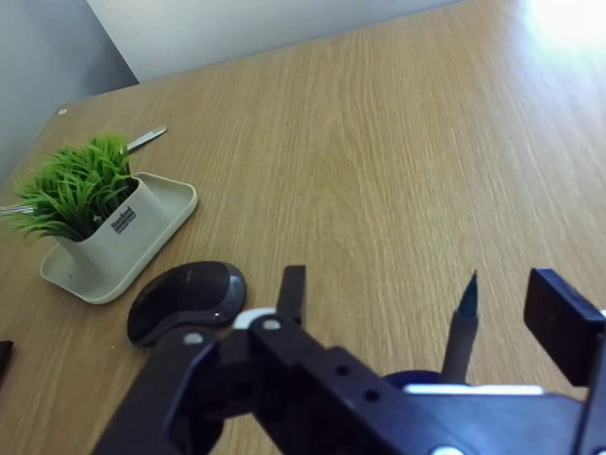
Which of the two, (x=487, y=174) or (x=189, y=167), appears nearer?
(x=487, y=174)

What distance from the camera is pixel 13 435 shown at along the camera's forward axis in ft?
1.121

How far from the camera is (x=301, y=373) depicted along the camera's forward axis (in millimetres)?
94

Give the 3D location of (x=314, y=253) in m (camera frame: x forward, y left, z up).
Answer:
(0.355, -0.009, -0.020)

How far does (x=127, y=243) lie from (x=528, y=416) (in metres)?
0.390

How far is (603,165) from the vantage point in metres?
0.320

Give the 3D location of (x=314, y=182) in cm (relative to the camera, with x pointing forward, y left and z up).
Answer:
(40.9, -1.1, 4.0)

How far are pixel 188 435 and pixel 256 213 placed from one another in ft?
1.060

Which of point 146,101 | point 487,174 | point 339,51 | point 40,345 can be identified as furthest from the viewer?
point 146,101

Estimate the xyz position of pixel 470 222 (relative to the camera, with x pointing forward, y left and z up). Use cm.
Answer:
(32.6, -12.1, 0.4)

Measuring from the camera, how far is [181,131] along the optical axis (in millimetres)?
547

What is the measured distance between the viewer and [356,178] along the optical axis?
395mm

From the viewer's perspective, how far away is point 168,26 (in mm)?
794

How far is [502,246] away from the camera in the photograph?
305mm

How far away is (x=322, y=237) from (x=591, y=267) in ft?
0.608

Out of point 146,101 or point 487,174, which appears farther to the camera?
point 146,101

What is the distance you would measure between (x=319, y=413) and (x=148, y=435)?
0.033 m

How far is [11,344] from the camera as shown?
0.401m

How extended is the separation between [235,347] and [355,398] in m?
0.043

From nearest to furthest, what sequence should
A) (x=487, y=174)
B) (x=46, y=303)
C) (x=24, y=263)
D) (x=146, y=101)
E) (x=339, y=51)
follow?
(x=487, y=174), (x=46, y=303), (x=24, y=263), (x=339, y=51), (x=146, y=101)

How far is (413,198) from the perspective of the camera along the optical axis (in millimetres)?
359

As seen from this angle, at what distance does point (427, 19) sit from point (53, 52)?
67.5 cm

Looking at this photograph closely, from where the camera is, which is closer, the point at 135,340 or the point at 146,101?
the point at 135,340
